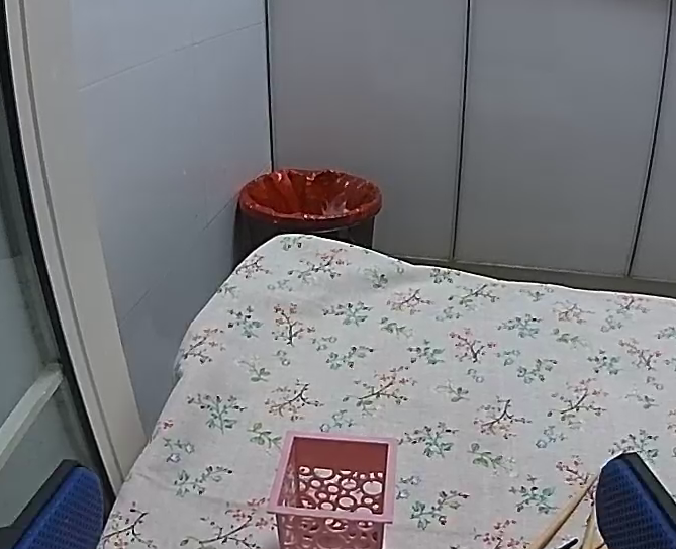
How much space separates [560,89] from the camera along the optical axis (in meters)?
1.118

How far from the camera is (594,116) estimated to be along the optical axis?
112.9cm

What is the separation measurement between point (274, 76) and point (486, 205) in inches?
20.08

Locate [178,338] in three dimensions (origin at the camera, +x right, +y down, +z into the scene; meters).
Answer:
(-0.243, 0.096, 0.925)

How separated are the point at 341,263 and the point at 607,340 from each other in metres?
0.336

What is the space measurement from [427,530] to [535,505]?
9.5cm

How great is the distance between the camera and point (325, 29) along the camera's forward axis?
45.46 inches

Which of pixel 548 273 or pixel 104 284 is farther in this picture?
pixel 548 273

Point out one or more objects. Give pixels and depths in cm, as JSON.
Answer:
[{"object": "pink holder", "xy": [334, 529], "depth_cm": 36.3}]

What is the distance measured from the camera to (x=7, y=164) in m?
0.355

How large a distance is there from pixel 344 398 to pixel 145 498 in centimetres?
21.6

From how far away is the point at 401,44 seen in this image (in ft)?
3.747

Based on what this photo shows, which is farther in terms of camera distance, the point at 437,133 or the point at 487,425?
the point at 437,133

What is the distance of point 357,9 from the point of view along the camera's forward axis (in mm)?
1125

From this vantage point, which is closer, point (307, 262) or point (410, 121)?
point (307, 262)

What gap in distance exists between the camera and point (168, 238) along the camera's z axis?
2.852ft

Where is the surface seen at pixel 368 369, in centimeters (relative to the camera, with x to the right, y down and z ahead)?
(3.1, 9.7, 63.3)

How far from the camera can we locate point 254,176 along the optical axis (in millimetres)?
1210
